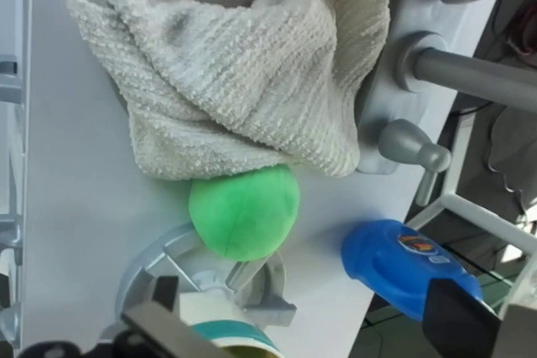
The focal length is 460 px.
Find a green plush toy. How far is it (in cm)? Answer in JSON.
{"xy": [245, 213], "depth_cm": 25.6}
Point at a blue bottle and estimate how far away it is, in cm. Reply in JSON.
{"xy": [395, 260], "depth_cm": 33.0}
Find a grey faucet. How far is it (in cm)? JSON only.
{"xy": [510, 81], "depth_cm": 24.2}
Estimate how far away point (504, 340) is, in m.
0.11
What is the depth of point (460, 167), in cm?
220.7
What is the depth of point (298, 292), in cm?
38.5
